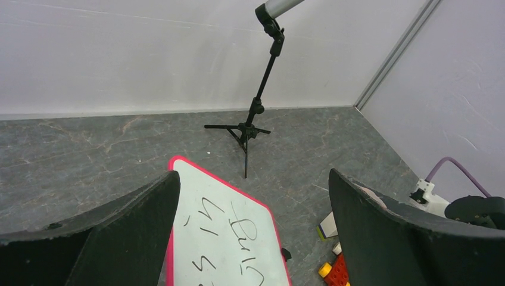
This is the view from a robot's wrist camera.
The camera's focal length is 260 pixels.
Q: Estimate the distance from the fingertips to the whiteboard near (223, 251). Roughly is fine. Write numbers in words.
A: twenty-three centimetres
